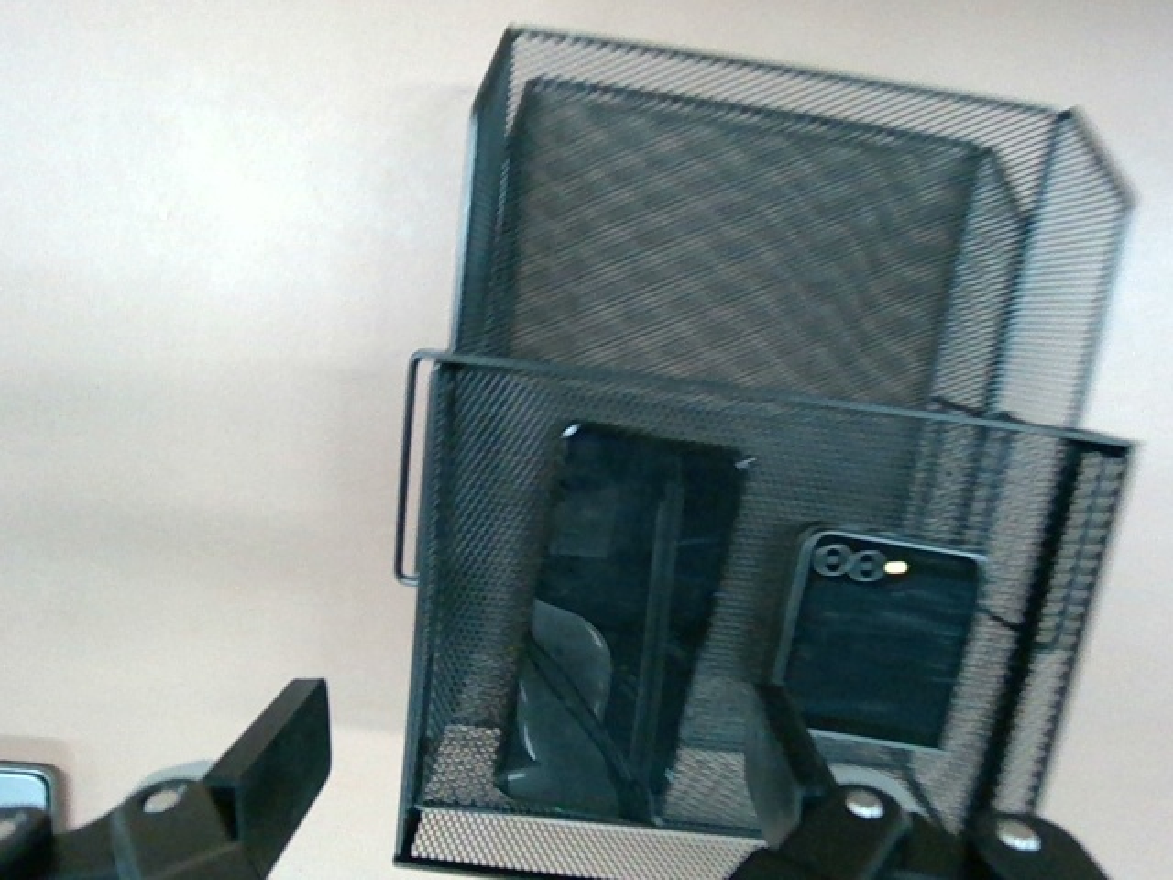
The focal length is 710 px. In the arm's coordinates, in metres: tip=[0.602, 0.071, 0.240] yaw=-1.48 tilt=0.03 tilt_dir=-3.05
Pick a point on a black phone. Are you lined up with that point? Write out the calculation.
Black phone: pixel (882, 609)
Spot straight below the gripper: (559, 557)
Error right in the image ≈ 0.121 m
Error up in the image ≈ -0.019 m
Image right, in the arm's axes = (cos(yaw), sin(yaw)) = (cos(-1.48), sin(-1.48)) = (0.091, -0.996)
Image up, in the arm's axes = (-sin(yaw), cos(yaw)) = (0.996, 0.091)
Move = error right × image right + error up × image up = 0.121 × (0.091, -0.996) + (-0.019) × (0.996, 0.091) = (-0.008, -0.122) m
Goal = tip + move = (0.602, 0.071) + (-0.008, -0.122) = (0.594, -0.051) m
Distance to move = √((-0.008)² + (-0.122)²) = 0.122 m
Lined up (within 0.02 m)? 0.122 ≥ 0.02, so no
